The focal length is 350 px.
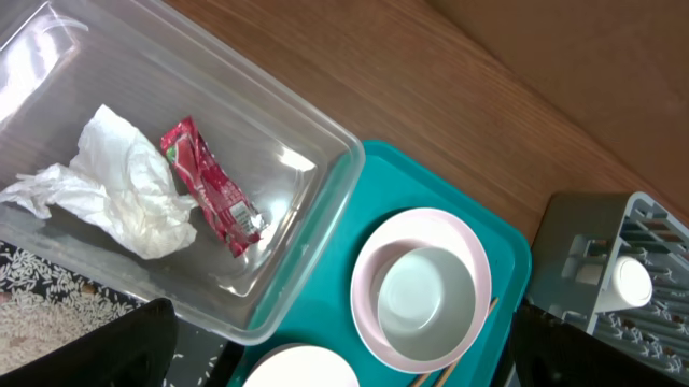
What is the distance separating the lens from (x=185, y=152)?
1.040 ft

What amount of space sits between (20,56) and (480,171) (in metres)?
0.50

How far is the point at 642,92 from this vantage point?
16.76 inches

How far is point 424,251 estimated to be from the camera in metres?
0.41

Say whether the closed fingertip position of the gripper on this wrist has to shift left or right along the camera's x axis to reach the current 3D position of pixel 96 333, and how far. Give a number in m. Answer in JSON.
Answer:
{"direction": "left", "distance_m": 0.050}

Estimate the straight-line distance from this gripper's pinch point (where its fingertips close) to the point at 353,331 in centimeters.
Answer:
31.7

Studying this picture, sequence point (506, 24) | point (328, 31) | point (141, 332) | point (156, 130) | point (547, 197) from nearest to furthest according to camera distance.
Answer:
1. point (141, 332)
2. point (156, 130)
3. point (328, 31)
4. point (506, 24)
5. point (547, 197)

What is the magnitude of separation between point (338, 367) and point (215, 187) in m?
0.21

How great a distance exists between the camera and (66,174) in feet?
0.86

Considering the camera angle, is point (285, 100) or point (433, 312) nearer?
point (285, 100)

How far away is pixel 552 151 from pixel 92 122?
1.865 ft

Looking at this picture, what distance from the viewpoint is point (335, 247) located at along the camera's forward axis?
38.8cm

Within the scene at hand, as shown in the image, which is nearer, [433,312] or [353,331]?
[353,331]

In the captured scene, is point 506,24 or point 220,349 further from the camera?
point 506,24

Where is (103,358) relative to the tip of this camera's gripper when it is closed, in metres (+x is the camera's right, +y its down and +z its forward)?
(-0.046, -0.002, -0.028)

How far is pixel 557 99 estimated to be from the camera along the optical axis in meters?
0.50

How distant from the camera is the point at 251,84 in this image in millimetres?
277

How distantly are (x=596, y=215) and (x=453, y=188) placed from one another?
18.0cm

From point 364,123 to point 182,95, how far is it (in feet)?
0.64

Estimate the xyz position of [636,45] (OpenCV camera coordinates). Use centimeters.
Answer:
(31.8, -16.3, 37.8)

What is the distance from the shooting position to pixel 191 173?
0.32m

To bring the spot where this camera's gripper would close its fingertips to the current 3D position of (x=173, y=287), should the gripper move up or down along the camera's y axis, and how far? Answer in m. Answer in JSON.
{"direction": "down", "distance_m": 0.053}

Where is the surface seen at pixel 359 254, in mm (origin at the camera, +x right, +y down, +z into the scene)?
(15, 68, 398)

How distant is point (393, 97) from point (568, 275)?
11.98 inches

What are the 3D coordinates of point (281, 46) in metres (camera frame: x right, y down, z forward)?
(-0.071, -0.163, 0.383)

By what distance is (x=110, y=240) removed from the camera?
0.30 m

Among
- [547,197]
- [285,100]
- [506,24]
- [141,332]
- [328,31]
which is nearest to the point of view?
[141,332]
